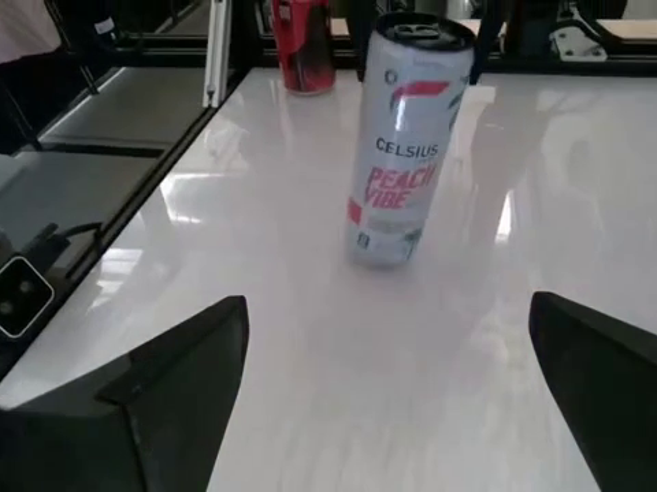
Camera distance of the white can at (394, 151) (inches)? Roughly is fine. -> approximately 10 inches
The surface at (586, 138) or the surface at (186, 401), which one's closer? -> the surface at (186, 401)
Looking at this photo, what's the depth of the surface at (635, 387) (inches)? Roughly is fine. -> approximately 3 inches
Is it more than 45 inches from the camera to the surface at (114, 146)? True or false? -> false
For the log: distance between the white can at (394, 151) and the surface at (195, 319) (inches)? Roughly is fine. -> approximately 7 inches
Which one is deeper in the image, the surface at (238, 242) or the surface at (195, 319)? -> the surface at (238, 242)
